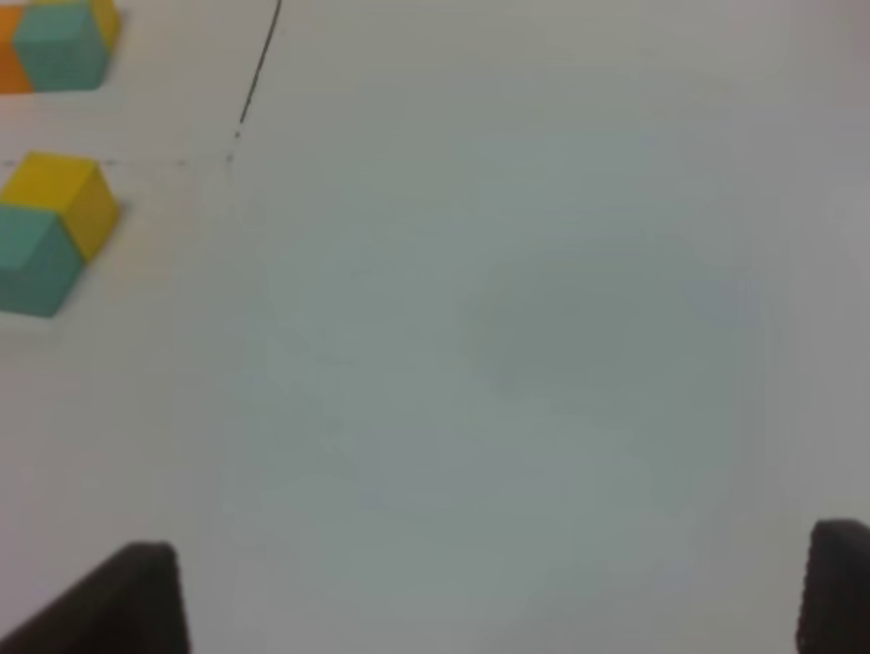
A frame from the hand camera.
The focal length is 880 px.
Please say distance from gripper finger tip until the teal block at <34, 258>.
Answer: Approximately 36.7 cm.
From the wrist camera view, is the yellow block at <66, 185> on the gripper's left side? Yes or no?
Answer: Yes.
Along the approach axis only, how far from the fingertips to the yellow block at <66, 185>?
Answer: Approximately 34.8 cm.
